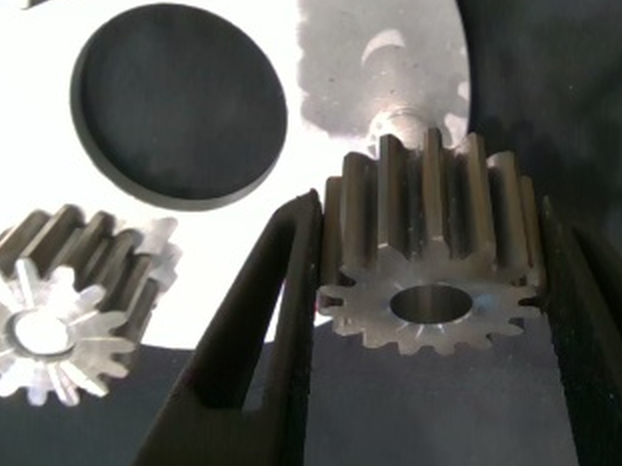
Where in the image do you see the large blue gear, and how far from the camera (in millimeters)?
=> There isn't a large blue gear in this view.
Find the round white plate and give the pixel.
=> (333, 17)
